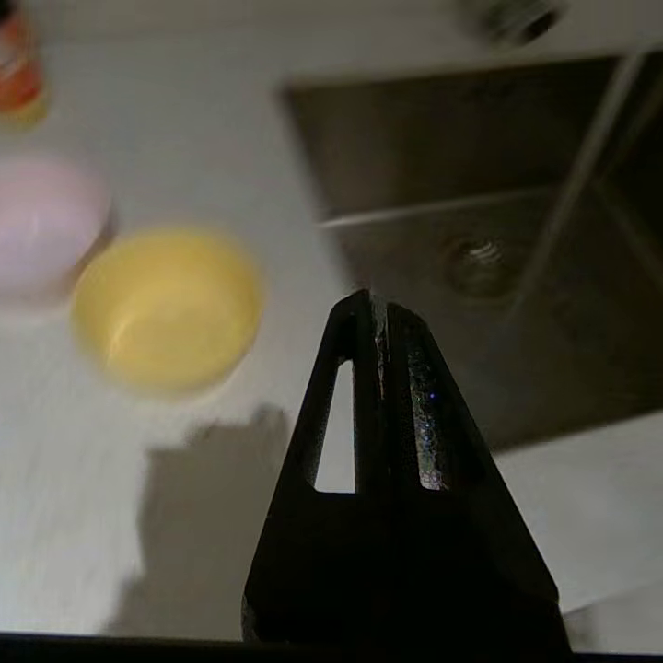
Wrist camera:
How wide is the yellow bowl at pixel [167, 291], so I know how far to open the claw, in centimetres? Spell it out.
Thirteen centimetres
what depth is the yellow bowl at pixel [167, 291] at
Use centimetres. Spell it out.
Forty-five centimetres
